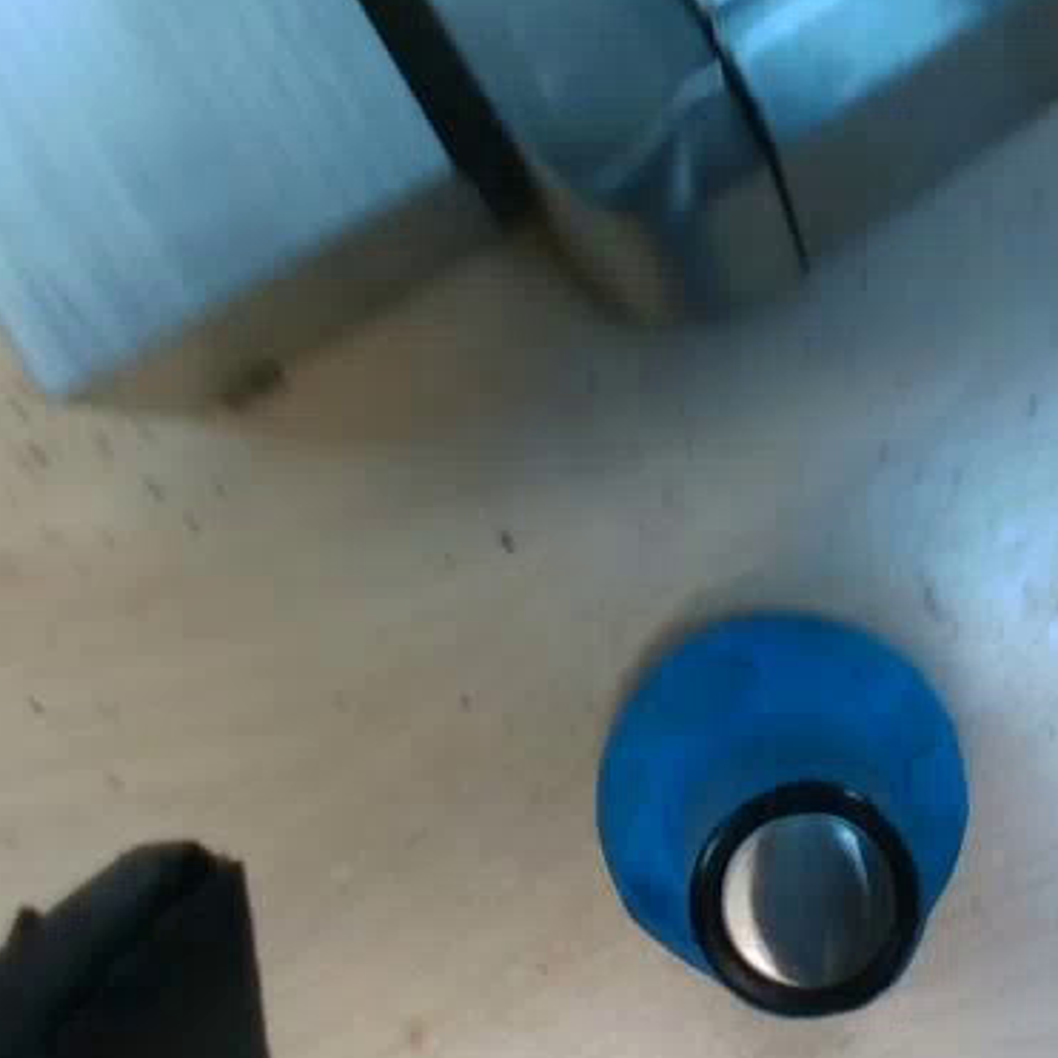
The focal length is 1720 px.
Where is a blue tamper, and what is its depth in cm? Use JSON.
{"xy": [782, 802], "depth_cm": 18.1}
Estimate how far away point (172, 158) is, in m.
0.190
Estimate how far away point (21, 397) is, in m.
0.244
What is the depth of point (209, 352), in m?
0.207
